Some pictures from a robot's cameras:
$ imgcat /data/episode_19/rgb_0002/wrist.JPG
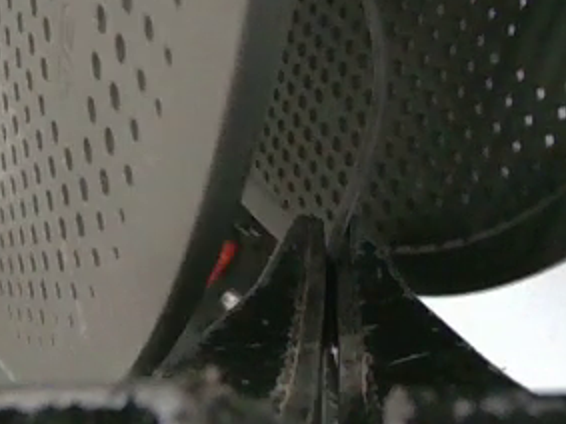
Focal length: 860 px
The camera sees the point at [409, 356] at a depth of 0.086 m.
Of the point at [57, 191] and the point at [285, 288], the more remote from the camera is the point at [57, 191].
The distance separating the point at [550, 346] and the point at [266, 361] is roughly 0.382 m.
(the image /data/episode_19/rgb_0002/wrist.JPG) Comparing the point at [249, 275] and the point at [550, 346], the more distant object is the point at [249, 275].
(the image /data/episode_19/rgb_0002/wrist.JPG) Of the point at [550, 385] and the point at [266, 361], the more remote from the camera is the point at [550, 385].
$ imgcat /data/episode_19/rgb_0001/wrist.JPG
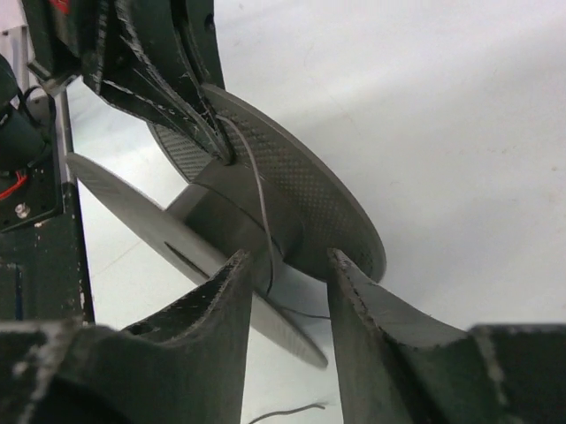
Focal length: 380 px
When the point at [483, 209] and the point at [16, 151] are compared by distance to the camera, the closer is the point at [483, 209].
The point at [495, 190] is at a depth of 0.356 m.
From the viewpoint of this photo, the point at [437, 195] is 0.361 m away.
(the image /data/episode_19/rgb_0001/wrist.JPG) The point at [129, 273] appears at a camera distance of 0.361 m.
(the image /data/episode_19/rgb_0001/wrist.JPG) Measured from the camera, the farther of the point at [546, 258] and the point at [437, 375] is the point at [546, 258].
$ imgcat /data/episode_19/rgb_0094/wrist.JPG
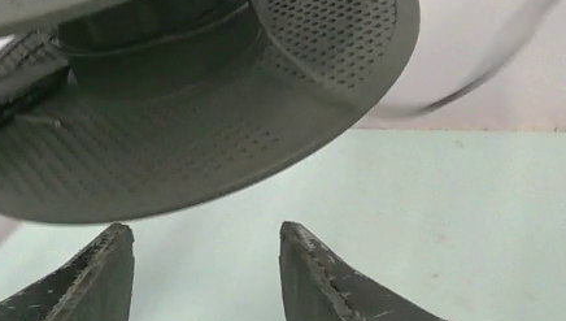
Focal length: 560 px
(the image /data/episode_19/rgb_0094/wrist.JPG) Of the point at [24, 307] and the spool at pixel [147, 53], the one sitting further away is the spool at pixel [147, 53].
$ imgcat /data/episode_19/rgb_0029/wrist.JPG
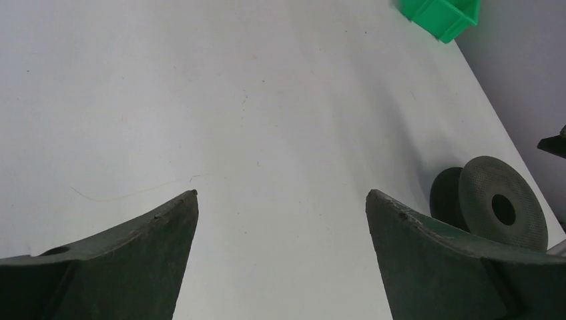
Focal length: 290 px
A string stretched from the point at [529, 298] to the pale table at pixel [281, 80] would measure 0.492 m.
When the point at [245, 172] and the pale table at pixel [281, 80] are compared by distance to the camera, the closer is the point at [245, 172].
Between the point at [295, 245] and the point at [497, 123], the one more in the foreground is the point at [295, 245].
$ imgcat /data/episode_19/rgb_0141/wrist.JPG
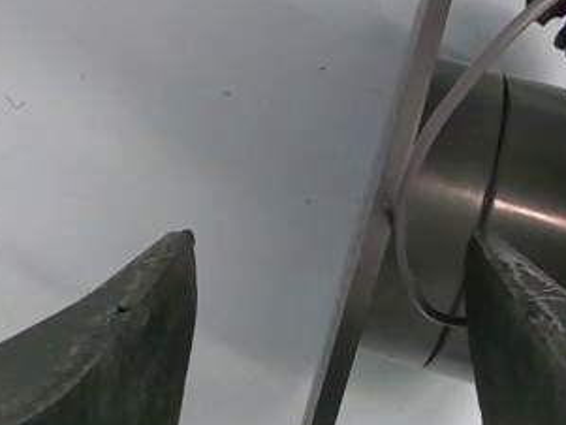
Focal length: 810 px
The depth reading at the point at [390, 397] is 0.318 m.
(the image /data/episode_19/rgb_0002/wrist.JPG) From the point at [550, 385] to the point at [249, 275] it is 0.219 m.
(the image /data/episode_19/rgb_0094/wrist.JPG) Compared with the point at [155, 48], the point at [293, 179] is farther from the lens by 0.500 m.
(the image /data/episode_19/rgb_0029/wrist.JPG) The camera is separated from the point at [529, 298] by 0.054 m.
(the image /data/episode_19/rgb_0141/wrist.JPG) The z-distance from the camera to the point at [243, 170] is 0.320 m.
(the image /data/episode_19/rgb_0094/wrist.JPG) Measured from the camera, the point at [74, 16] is 0.117 m away.
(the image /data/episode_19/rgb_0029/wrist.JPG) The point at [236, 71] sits 0.488 m from the camera.
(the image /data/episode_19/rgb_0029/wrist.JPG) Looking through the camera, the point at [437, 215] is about 0.510 m away.
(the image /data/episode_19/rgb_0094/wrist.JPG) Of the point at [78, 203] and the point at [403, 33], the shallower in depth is the point at [78, 203].
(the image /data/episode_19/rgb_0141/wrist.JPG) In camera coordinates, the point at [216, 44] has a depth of 0.318 m.
